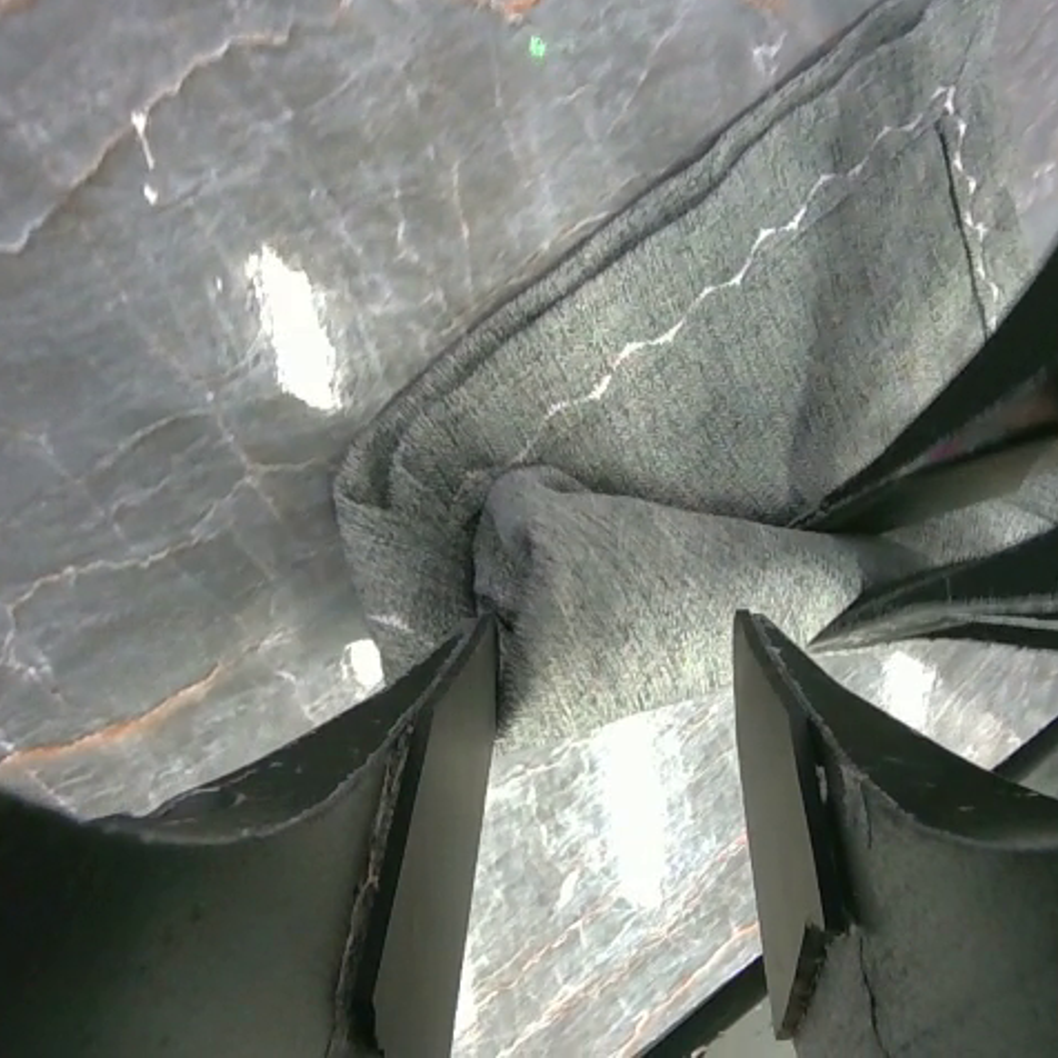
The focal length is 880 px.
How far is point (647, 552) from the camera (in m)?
0.177
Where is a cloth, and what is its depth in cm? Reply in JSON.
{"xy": [594, 474], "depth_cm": 19.3}
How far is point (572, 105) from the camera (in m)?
0.165
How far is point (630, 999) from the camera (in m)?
0.267
